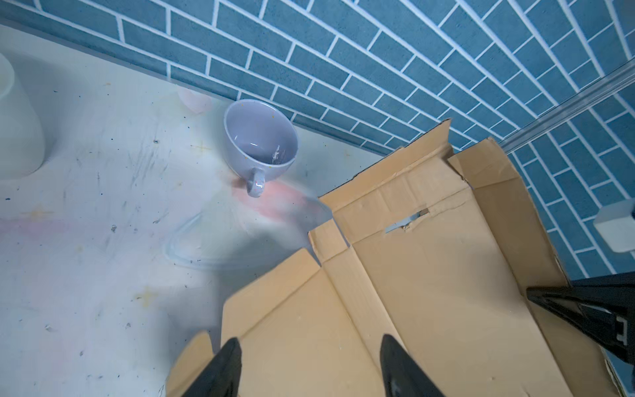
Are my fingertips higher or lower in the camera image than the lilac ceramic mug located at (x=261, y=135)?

The fingertips are lower in the camera image.

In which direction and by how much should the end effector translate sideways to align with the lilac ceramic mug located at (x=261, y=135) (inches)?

About 3 in left, I think.

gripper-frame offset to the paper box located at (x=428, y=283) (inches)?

Go 6 in right, 5 in down and 6 in forward.

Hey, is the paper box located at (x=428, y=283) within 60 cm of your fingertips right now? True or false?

true

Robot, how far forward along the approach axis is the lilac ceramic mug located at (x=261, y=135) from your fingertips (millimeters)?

Around 354 mm to go.

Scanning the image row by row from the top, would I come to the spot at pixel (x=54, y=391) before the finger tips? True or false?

False.

